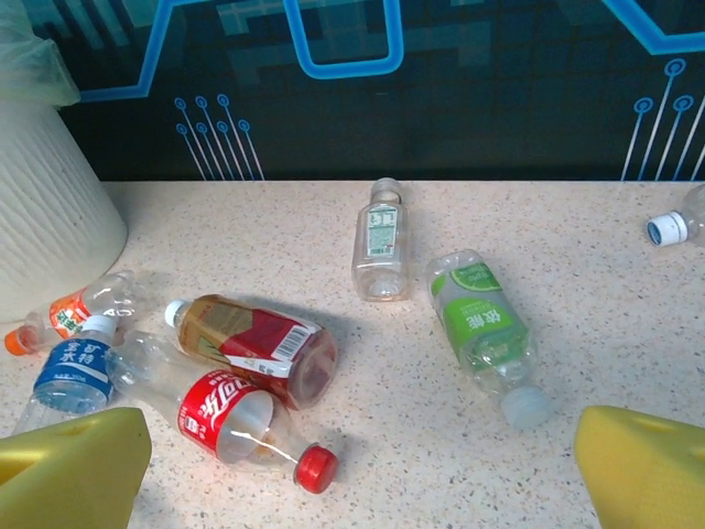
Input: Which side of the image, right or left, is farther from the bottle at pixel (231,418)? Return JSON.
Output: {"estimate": "right"}
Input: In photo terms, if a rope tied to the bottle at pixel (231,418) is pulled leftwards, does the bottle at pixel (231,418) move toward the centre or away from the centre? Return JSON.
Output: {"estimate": "away from the centre"}
